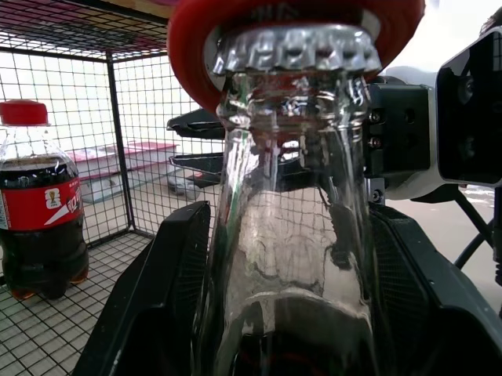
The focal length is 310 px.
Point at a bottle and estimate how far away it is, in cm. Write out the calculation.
Location: (45, 258)
Edge pixels: (28, 100), (49, 298)
Size in the image = sqrt((49 - 28)**2 + (298 - 100)**2) = 199 px
Physical size ~ 15.8 cm
Depth = focal length * physical size / size in the image = 310 * 15.8 / 199 = 24.6 cm
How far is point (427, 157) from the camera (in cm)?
12.7
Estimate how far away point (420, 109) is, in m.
0.122
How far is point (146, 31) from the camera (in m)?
0.231
